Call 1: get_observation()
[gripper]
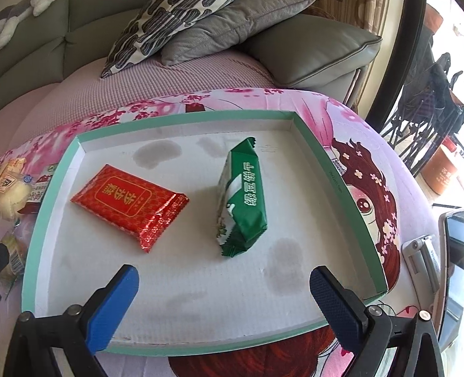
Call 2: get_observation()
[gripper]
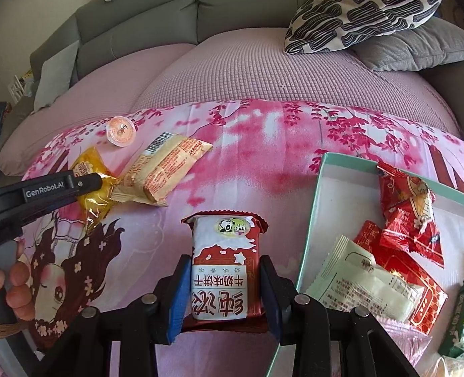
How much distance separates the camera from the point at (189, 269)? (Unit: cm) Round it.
10

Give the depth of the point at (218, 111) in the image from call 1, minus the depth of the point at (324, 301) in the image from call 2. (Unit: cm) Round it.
13

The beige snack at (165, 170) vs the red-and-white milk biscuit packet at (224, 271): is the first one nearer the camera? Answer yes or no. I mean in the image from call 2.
No

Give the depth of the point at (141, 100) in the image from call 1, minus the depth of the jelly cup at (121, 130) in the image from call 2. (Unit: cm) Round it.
5

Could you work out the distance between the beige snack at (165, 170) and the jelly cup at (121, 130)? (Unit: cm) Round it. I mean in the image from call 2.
15

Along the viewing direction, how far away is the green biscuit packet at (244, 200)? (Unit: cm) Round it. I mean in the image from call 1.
14

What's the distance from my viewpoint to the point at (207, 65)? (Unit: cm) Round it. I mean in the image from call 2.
37

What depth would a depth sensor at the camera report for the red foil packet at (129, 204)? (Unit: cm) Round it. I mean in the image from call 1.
16

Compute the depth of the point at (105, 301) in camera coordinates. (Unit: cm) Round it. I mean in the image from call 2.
14

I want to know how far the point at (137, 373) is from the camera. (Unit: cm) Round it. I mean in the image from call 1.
9

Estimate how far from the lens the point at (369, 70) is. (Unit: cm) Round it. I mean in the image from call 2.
28

